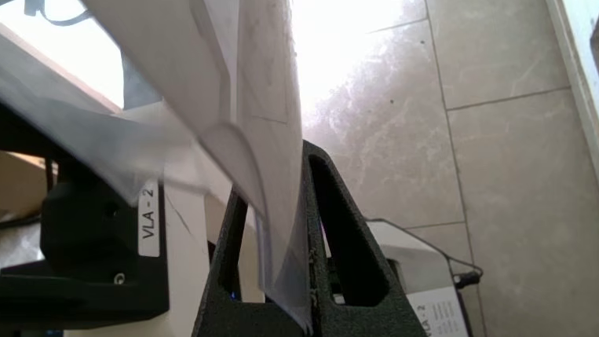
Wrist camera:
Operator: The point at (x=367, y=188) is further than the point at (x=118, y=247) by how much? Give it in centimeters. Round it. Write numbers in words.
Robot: one hundred fourteen centimetres
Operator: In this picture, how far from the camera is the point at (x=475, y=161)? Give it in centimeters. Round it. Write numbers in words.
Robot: one hundred twenty-nine centimetres
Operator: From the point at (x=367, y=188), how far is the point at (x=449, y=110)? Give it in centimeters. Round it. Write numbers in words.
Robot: twenty-nine centimetres
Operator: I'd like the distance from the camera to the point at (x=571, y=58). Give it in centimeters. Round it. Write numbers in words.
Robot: one hundred twenty-four centimetres
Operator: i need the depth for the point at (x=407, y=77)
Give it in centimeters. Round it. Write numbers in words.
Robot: one hundred forty-two centimetres
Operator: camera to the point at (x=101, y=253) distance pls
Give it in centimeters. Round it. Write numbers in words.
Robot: twenty-two centimetres
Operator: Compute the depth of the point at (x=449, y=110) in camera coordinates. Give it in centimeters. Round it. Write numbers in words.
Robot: one hundred thirty-six centimetres
